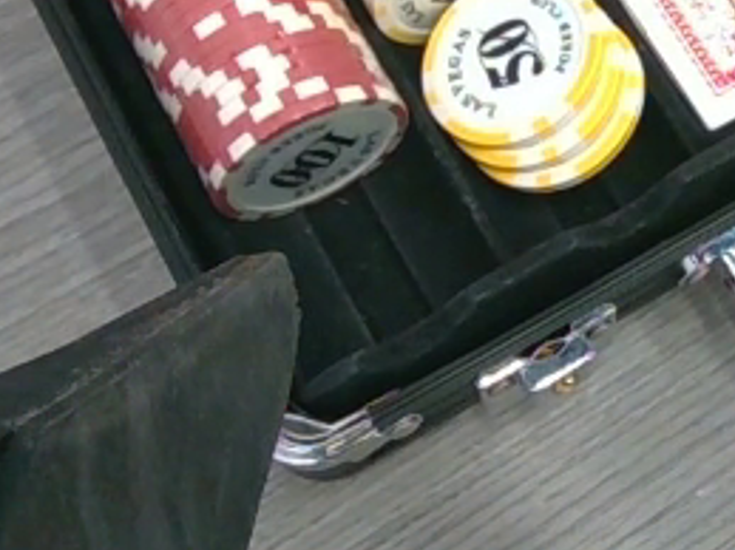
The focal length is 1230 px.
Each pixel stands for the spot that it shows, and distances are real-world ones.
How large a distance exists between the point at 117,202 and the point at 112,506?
171 mm

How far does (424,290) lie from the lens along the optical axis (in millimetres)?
251

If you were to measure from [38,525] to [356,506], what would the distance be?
155 millimetres

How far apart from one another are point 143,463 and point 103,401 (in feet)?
0.035

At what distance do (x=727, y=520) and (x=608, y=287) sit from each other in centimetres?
5.8

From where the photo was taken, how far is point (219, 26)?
0.232 metres

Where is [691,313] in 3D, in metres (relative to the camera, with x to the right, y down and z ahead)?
(0.068, 0.009, 0.253)

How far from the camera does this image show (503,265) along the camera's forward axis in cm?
21.9

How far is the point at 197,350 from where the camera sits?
0.129m

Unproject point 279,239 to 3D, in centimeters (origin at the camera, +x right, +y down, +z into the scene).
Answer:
(-1.6, -0.7, 25.6)

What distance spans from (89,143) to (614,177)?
0.373ft

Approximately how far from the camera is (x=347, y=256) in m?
0.257

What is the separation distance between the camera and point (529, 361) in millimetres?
220

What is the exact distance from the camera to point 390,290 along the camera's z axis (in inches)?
9.97

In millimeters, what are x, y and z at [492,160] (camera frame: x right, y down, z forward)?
(25, -22, 242)

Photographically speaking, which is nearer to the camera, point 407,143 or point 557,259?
point 557,259

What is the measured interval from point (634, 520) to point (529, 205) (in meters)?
0.066

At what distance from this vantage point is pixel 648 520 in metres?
0.243

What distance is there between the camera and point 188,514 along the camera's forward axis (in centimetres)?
12.8
